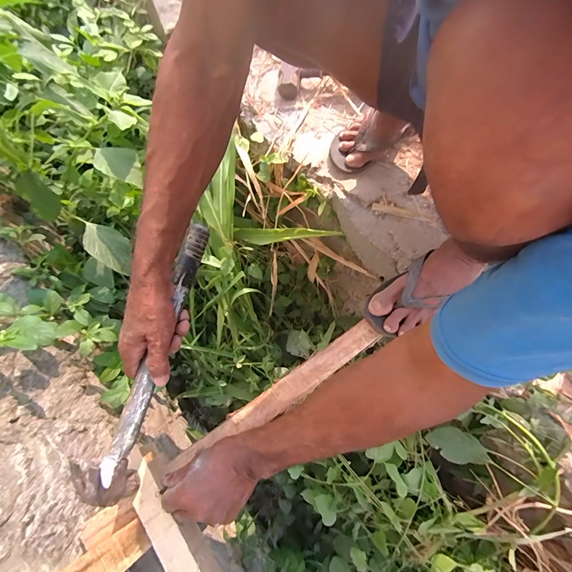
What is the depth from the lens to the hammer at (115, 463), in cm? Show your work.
Edges: (188, 227), (107, 505)
True size across the view ≈ 36.7 cm
Size in the image = √((188 − 107)² + (505 − 227)²) = 290 px
Focal length ≈ 330 px
Distance from the camera = focal length × true size / size in the image = 330 × 36.7 / 290 = 41.8 cm
